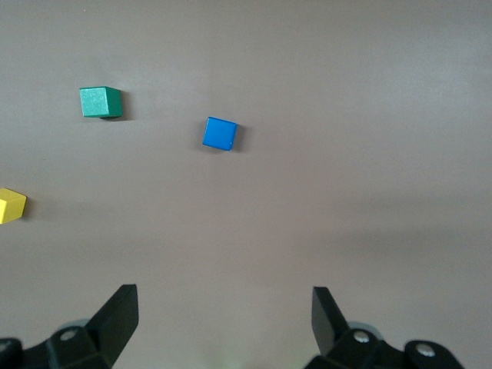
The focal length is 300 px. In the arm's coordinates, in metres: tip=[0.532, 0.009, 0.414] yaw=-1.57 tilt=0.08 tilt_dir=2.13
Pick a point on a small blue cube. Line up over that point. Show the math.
Small blue cube: at (219, 134)
Going straight down, the gripper lands at: (254, 182)
Offset right in the image ~ -0.058 m
Offset up in the image ~ 0.091 m
Image right, in the arm's axes = (cos(yaw), sin(yaw)) = (cos(-1.57), sin(-1.57)) = (0.001, -1.000)
Image up, in the arm's axes = (-sin(yaw), cos(yaw)) = (1.000, 0.001)
Move = offset right * image right + offset up * image up = -0.058 * (0.001, -1.000) + 0.091 * (1.000, 0.001) = (0.091, 0.058) m
Goal = tip + move = (0.532, 0.009) + (0.091, 0.058) = (0.623, 0.067) m
Distance to move = sqrt(0.091**2 + 0.058**2) = 0.108 m
Lined up before the move (within 0.02 m)? 0.108 >= 0.02, so no
